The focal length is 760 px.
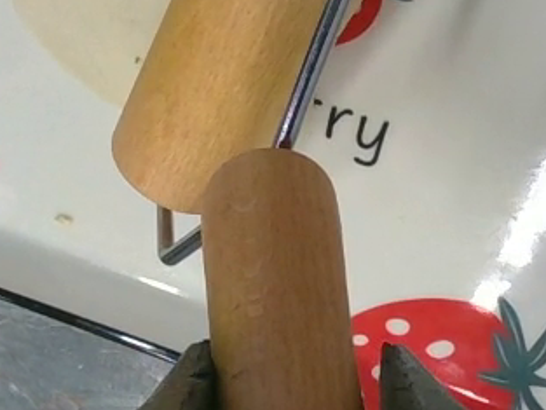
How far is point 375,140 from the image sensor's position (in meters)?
0.230

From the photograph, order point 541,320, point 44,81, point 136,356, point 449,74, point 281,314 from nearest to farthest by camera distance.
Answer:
1. point 281,314
2. point 449,74
3. point 541,320
4. point 44,81
5. point 136,356

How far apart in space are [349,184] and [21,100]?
0.117 m

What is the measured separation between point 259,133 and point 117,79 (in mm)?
67

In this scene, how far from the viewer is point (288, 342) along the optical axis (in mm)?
125

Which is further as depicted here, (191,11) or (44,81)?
(44,81)

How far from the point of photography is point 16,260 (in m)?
0.304

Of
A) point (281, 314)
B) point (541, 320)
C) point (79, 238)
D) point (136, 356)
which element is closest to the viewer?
point (281, 314)

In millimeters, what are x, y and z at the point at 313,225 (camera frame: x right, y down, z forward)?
(8, 4, 143)

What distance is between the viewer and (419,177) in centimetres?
23.0

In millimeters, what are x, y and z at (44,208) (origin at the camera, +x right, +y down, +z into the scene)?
(-84, 2, 286)

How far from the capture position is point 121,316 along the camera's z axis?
0.983ft

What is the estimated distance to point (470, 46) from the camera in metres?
0.208

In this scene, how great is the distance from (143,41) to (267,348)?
0.135 m

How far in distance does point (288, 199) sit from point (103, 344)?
191 mm

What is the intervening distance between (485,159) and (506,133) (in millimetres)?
10

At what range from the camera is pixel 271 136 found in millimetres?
201

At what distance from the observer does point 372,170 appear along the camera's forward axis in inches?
9.24

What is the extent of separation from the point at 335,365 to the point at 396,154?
11.6 centimetres

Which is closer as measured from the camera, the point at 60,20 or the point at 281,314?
the point at 281,314

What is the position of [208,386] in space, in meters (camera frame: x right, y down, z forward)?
(-0.010, 0.029, 0.117)

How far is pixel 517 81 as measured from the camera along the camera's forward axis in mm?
208

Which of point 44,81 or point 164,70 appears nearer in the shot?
point 164,70
